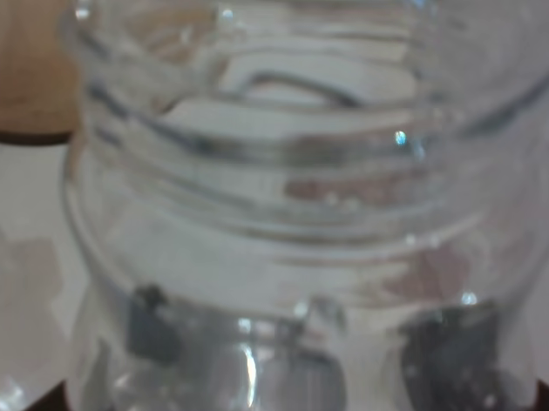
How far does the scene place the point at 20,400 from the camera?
0.664 ft

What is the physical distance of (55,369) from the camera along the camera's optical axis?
21.4 cm

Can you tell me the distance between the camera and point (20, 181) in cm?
19.3

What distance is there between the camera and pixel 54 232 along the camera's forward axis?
0.206 metres

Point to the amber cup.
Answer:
(30,75)

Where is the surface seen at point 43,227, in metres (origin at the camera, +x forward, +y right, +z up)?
(0.202, -0.087, -0.008)

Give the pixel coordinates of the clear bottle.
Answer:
(283,197)

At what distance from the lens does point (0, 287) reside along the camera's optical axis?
0.191 metres

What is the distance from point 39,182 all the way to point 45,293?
43 mm

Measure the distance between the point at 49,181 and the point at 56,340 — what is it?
0.207 ft

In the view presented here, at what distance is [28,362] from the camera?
0.669ft

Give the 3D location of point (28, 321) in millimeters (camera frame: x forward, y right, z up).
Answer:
(202, -93, -44)

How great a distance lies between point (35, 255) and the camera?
7.90 inches

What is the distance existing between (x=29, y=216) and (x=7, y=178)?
0.053ft

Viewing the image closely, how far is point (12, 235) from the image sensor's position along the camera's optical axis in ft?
0.633

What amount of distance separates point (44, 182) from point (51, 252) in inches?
1.08
